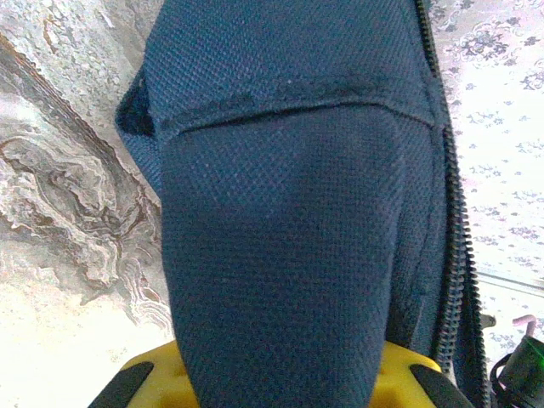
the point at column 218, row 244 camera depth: 58mm
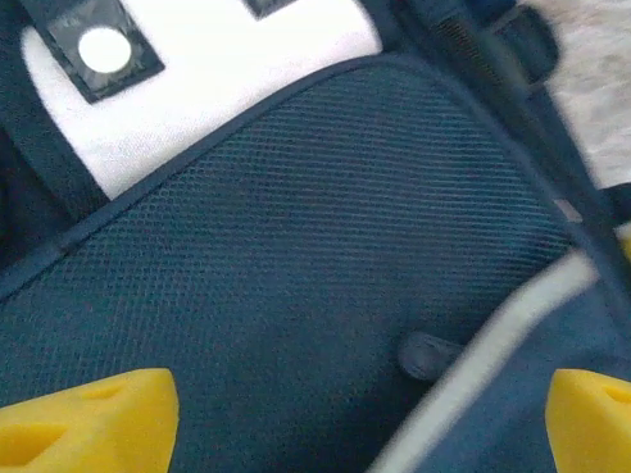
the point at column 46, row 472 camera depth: 63mm
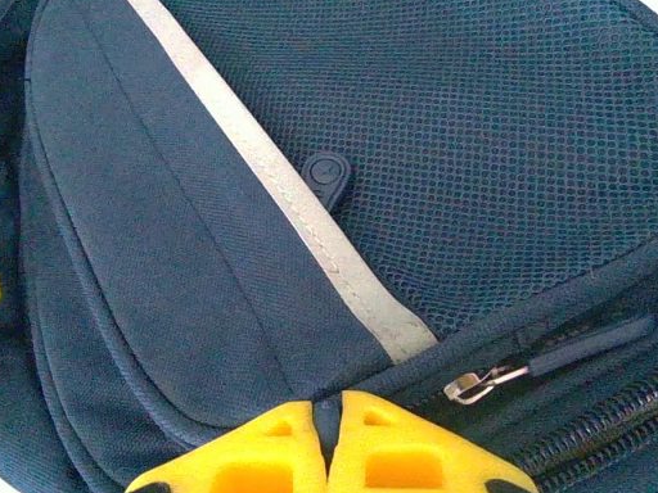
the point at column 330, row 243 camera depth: 113mm
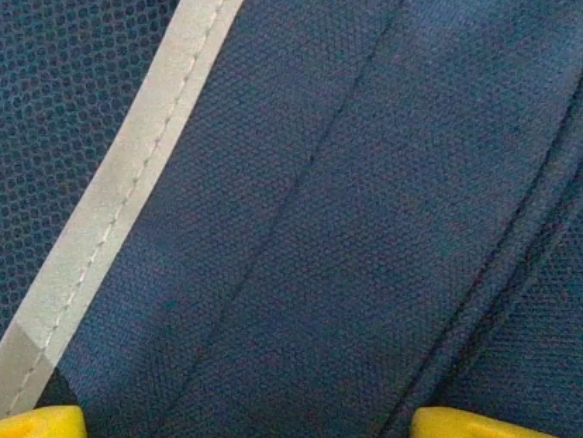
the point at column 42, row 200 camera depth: 98mm
